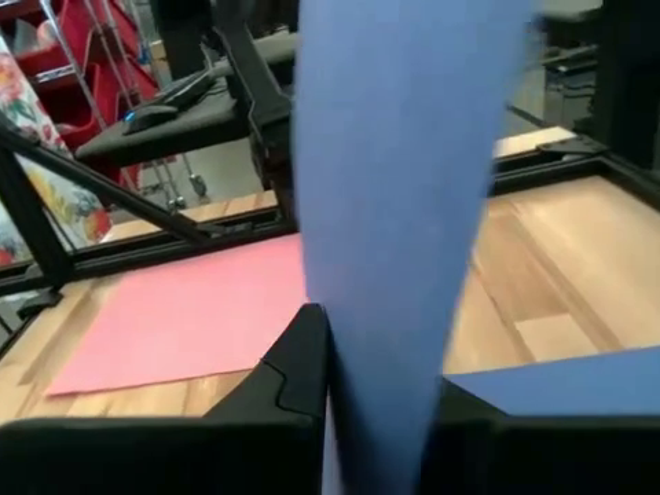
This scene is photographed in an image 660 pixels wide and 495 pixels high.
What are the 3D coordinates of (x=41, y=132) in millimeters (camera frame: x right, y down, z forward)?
(-1354, -541, 1961)

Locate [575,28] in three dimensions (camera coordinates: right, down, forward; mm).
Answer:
(499, -450, 961)

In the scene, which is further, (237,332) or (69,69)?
(69,69)

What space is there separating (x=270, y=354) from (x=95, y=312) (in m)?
0.534

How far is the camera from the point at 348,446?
0.084 meters

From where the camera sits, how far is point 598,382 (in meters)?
0.316

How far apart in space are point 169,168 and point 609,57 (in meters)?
2.577

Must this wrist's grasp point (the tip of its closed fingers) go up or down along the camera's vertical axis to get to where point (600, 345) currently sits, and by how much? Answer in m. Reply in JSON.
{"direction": "down", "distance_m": 0.053}

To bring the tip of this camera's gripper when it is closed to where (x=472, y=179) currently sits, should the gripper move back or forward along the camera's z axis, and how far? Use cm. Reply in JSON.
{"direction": "back", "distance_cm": 5.6}

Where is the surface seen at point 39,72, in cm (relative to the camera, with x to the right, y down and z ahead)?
(-132.6, -80.1, 189.7)

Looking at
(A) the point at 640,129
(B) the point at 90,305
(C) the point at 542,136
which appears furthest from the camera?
(A) the point at 640,129

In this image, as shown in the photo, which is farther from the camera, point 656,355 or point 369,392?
point 656,355

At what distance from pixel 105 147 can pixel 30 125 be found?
144.0 cm

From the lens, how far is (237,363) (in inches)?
15.72

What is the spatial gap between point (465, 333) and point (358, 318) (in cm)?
32.4

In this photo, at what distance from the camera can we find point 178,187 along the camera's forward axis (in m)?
2.880

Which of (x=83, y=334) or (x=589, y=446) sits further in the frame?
(x=83, y=334)

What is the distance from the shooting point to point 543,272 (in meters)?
0.428

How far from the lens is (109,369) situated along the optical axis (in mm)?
428

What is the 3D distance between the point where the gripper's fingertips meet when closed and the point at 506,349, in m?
0.289

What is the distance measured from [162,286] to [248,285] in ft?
0.404

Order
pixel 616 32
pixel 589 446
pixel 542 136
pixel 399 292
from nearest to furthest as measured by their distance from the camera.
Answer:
pixel 589 446 → pixel 399 292 → pixel 542 136 → pixel 616 32

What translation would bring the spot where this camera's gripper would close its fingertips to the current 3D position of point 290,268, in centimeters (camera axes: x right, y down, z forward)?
(-4.7, 0.6, 41.3)

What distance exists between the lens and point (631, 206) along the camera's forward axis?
49.3 centimetres

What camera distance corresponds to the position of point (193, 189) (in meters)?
3.059

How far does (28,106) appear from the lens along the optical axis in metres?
1.896

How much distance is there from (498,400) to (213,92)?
0.988m
